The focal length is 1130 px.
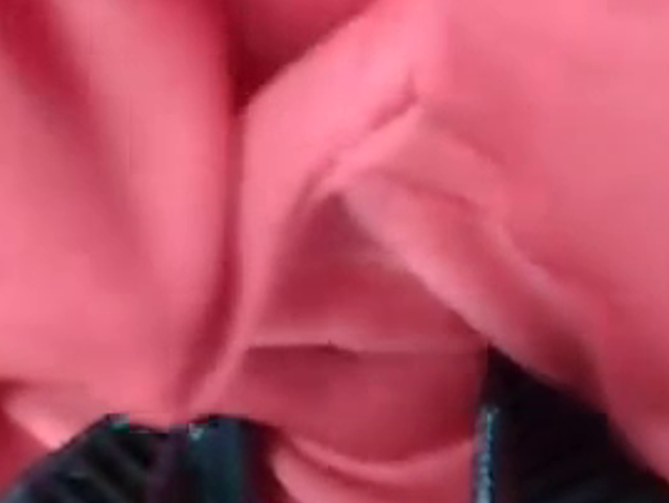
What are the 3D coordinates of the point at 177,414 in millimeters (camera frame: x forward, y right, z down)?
(117, -16, 17)

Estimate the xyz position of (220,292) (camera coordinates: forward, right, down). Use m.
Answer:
(0.111, -0.011, 0.004)

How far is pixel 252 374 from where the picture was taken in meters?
0.12

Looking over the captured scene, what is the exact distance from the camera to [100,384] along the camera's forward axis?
116mm

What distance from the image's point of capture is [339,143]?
103mm

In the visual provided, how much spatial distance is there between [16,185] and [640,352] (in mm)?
62

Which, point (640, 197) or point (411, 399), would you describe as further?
point (411, 399)

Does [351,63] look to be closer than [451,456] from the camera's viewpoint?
Yes

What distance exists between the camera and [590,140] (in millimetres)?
98

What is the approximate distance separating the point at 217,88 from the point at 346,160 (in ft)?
0.04

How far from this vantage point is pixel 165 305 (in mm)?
111

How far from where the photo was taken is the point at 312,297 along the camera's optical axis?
114 millimetres

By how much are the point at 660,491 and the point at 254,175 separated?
1.87 inches

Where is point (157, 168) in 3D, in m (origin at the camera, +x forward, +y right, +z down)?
(0.106, -0.017, -0.008)

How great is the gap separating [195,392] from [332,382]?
0.01 m

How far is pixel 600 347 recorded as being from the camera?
112mm

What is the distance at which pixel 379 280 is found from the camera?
4.46 inches

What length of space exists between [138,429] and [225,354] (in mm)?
12

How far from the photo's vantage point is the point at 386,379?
0.392 feet

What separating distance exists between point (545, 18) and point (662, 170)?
17 mm
